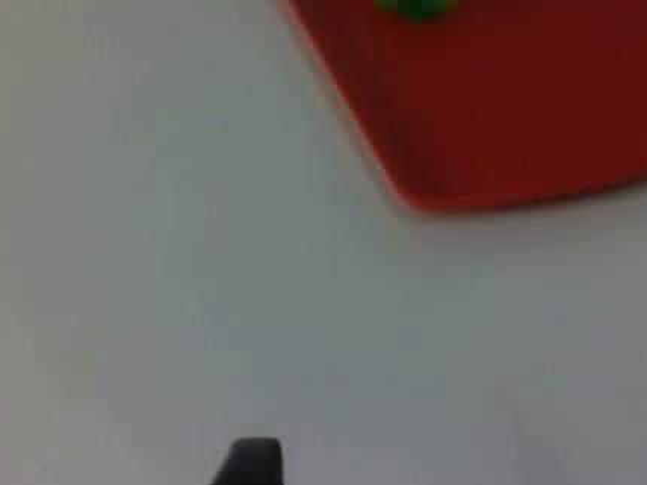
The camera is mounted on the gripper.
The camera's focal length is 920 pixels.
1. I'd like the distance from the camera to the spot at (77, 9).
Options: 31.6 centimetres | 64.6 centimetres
64.6 centimetres
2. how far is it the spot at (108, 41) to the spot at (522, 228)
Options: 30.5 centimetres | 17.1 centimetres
30.5 centimetres
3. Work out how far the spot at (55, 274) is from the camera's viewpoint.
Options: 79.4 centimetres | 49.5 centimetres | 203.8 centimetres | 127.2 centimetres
49.5 centimetres
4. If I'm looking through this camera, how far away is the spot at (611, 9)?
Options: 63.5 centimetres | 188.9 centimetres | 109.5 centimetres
63.5 centimetres
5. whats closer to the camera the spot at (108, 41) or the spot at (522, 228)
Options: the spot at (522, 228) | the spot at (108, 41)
the spot at (522, 228)
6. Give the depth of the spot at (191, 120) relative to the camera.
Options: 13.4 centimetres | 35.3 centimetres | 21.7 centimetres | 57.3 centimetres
57.3 centimetres
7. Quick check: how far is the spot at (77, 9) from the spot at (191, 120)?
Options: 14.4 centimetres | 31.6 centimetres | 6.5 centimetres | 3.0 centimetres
14.4 centimetres
